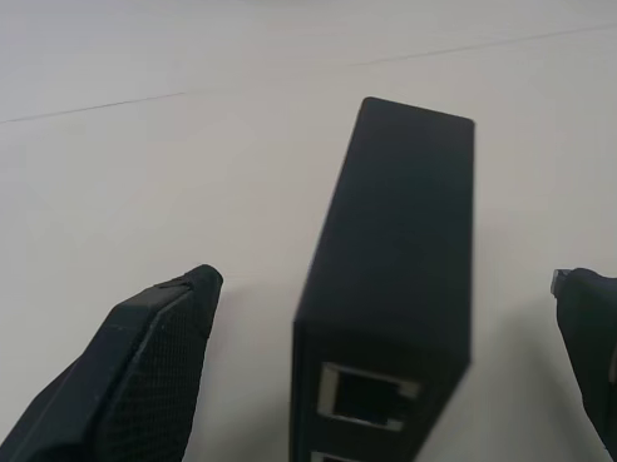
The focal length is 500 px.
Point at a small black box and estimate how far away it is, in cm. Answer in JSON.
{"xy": [389, 306], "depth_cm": 6.1}
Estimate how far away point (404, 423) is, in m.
0.069
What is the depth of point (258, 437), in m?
0.093
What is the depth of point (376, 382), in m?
0.064
